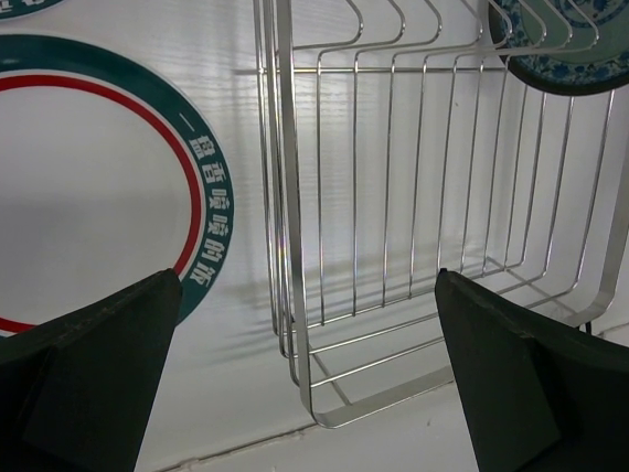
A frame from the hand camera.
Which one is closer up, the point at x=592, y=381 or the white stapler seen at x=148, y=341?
white stapler not found
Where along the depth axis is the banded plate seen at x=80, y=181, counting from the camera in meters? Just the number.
0.261
